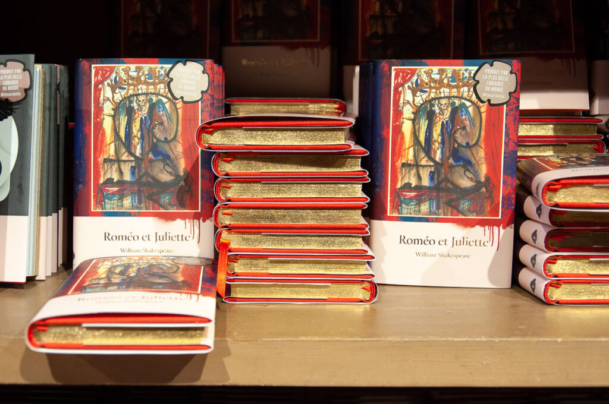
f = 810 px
- So how far away from us is the book cover @ column 445, row 171 in this picture? Answer in inches. Reply in plain English.
- 25.3 inches.
- Roughly how far is the stacked book row @ column 288, row 202 from pixel column 136, row 299 in the actual scene? Answer in inches. Reply in plain English.
- My estimate is 5.6 inches.
- Let me check the distance from the book cover @ column 445, row 171 to the book with gold edges @ column 129, row 308. Answer in inches. Reply in plain English.
- It's about 10.7 inches.
- camera to pixel column 557, row 107 distance pls
Answer in inches. Reply in plain English.
- Maybe 28.8 inches.
- Depth of pixel column 577, row 124 from the viewer? Answer in inches. Reply in plain English.
- Depth: 27.9 inches.
- the depth at the book with gold edges @ column 129, row 308? Answer in inches. Reply in plain English.
- 20.4 inches from the camera.
- Checking: how far is pixel column 577, row 124 from pixel column 49, row 10? Answer in inches. Reply in plain English.
- Around 21.2 inches, point to point.
